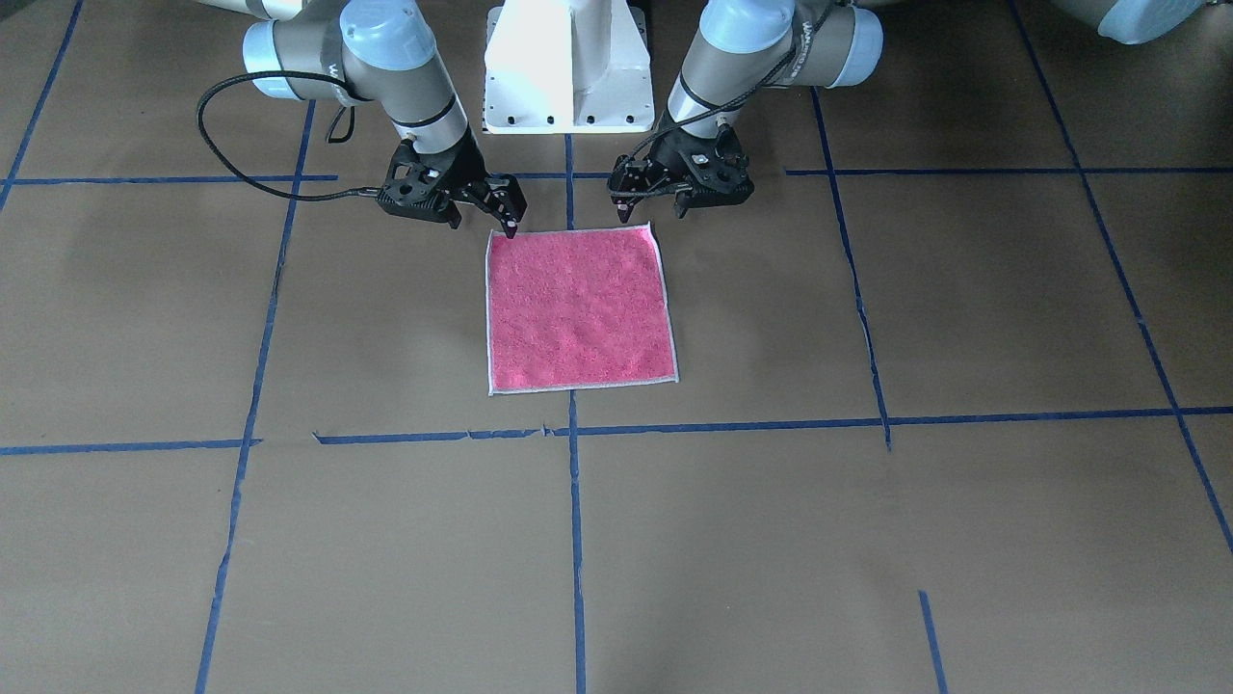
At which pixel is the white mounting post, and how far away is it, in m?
(550, 66), 1.004 m
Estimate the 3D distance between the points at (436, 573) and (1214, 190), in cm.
128.3
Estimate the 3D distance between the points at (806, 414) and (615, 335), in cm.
26.9
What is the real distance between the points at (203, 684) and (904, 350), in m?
0.921
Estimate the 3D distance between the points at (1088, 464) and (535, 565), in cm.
70.8
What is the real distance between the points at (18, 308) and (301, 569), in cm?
53.6
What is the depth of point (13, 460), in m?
0.789
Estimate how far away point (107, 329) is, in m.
0.861
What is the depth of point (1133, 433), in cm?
87.0
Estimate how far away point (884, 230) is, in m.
0.982
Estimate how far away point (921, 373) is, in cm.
88.8
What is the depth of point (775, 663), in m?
0.733
